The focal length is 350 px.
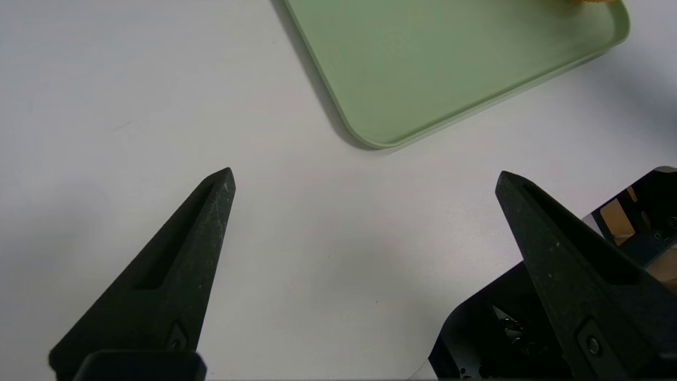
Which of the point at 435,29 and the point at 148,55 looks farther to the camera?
the point at 435,29

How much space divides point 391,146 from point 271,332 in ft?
0.557

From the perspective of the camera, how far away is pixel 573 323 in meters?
0.084

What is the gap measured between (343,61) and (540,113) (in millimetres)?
211

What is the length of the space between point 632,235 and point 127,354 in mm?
647

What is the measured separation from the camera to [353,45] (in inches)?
11.98

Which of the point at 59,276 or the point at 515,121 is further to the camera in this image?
the point at 515,121

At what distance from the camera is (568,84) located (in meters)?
0.374

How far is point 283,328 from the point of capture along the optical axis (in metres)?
0.249

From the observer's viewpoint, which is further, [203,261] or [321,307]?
[321,307]

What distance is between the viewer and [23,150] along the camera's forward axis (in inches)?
8.75

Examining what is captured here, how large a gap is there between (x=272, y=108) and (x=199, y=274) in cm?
20.5

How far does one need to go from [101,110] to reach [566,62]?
43.8 centimetres

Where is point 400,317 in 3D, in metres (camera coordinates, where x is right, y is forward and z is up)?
(0.048, 0.275, -0.100)

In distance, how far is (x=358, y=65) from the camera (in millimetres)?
302

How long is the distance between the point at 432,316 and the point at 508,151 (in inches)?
6.76

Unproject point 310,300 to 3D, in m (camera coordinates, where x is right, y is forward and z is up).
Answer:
(-0.020, 0.258, -0.081)

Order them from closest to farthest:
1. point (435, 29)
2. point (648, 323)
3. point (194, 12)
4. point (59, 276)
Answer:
1. point (648, 323)
2. point (59, 276)
3. point (194, 12)
4. point (435, 29)

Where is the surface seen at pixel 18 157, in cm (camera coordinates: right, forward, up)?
(-20.3, 22.1, 2.1)

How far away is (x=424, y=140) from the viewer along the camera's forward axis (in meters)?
0.311

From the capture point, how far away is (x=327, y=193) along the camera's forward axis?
0.906ft

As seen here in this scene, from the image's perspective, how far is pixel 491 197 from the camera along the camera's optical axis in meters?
0.321

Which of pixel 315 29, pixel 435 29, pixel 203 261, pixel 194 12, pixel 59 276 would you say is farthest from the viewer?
pixel 435 29
